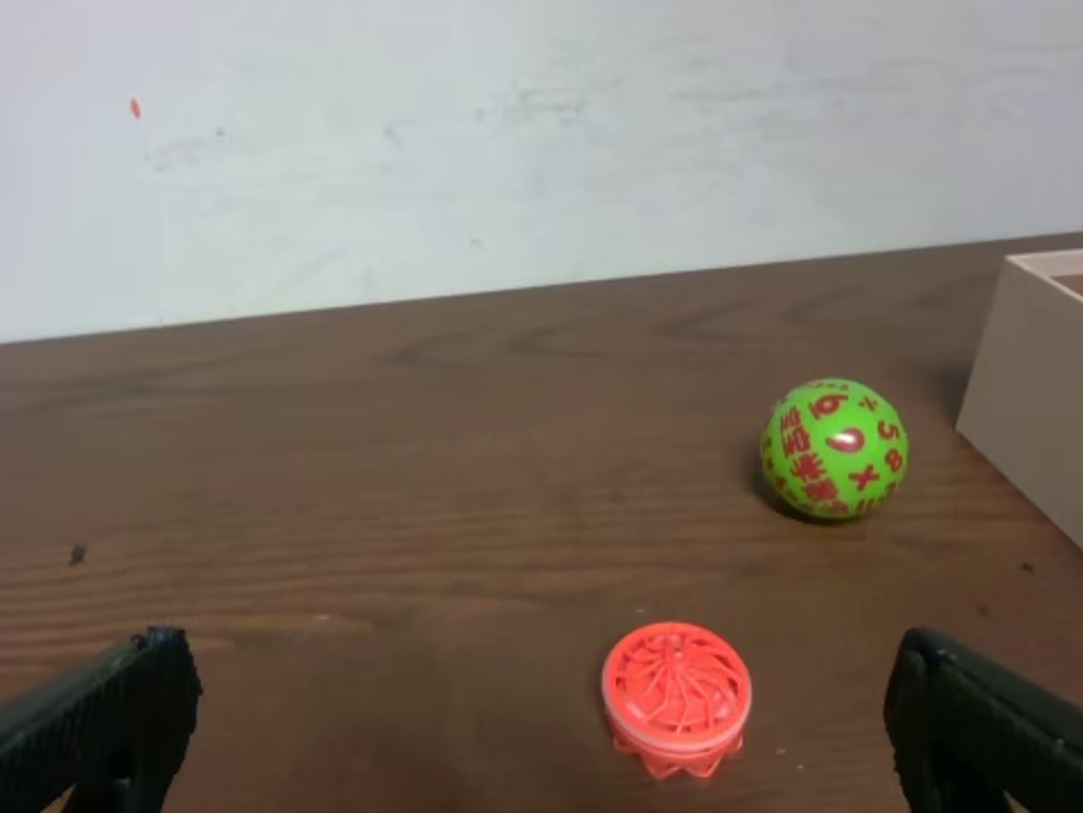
How wide is the orange toy where the fingers would close on it? Round it. Say it as you would aloud. -> two inches
Depth to the orange toy, please. Round it. Say it as you would aloud. -> ten inches
